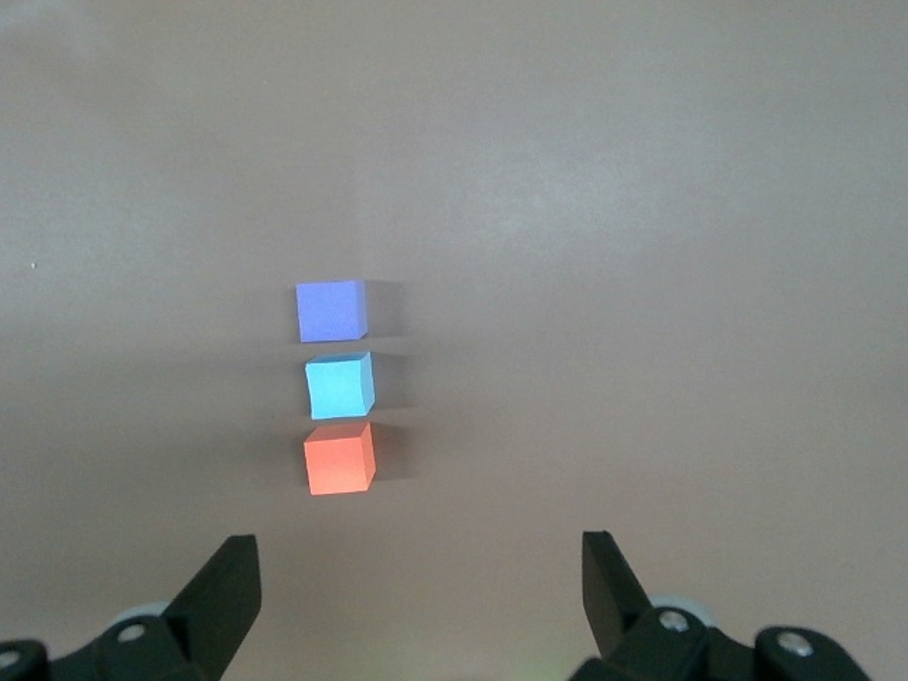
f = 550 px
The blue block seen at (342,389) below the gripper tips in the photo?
Nope
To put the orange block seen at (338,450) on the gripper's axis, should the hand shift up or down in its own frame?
Down
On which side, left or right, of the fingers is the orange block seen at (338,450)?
Left
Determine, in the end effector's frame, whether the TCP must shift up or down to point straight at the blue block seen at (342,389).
Down
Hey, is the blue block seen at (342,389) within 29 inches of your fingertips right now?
Yep
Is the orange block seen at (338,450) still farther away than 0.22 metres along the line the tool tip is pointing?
Yep
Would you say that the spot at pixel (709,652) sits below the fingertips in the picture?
Yep
